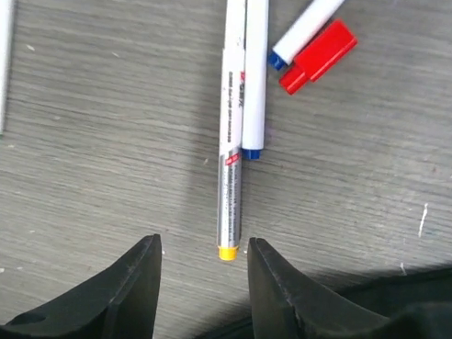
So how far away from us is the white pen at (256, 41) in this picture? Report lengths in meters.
0.167 m
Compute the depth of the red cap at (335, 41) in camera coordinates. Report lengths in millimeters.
158 mm
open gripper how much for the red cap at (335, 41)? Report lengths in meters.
0.013 m
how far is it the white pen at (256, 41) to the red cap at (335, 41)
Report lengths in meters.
0.032 m
